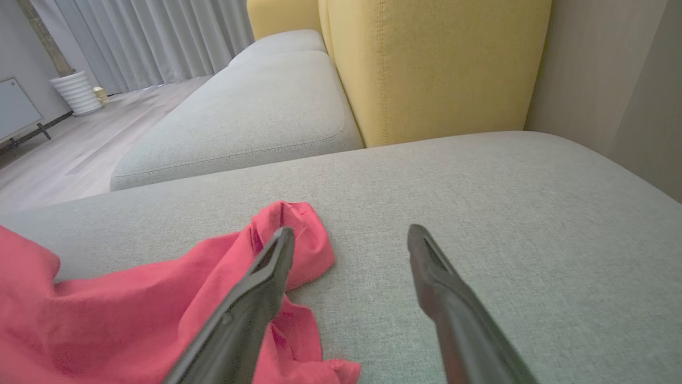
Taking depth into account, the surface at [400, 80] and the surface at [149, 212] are 42.5 centimetres apart.
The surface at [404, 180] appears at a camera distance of 33.1 centimetres.
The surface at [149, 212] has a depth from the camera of 35.0 centimetres.
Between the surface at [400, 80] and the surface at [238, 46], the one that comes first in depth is the surface at [400, 80].
